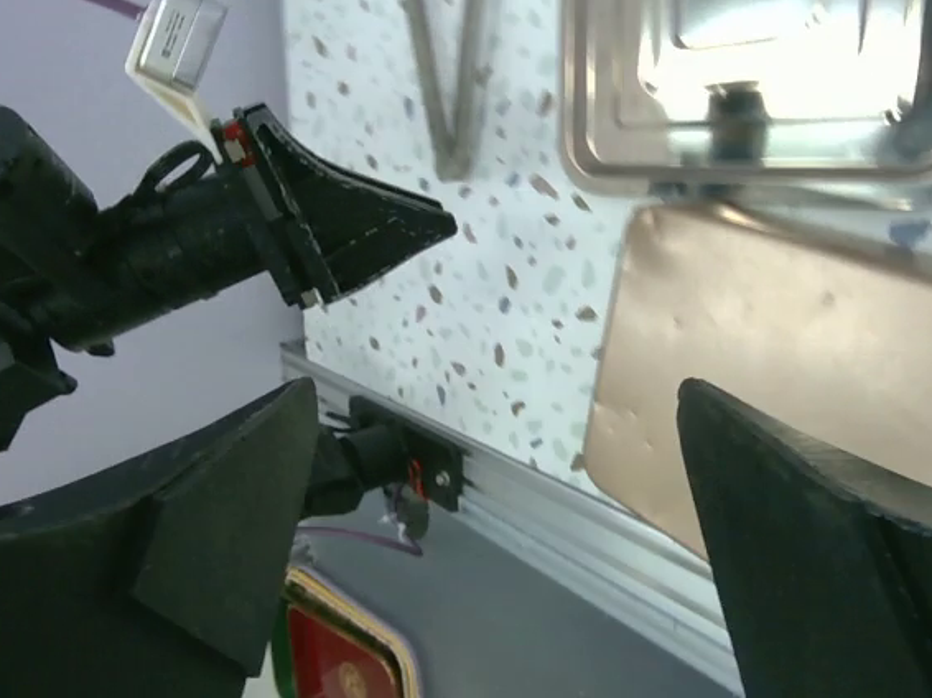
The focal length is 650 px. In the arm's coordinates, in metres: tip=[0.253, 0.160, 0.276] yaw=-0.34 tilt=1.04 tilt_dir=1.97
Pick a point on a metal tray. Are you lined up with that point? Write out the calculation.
Metal tray: pixel (871, 344)
Where the gripper would land, going straight down: (846, 298)
Offset right in the picture ≈ 0.012 m
Offset up in the picture ≈ -0.018 m
Picture right, in the arm's axes = (cos(yaw), sin(yaw)) = (cos(-0.34), sin(-0.34)) = (0.943, -0.333)
Picture up, in the arm's axes = (-sin(yaw), cos(yaw)) = (0.333, 0.943)
Move = offset right · picture right + offset up · picture up = 0.012 · (0.943, -0.333) + (-0.018) · (0.333, 0.943) = (0.005, -0.021) m
Target = tip + move = (0.253, 0.160) + (0.005, -0.021) = (0.258, 0.139) m
Length of the move = √(0.005² + (-0.021)²) = 0.022 m
Lined up (within 0.02 m)? 0.022 ≥ 0.02, so no
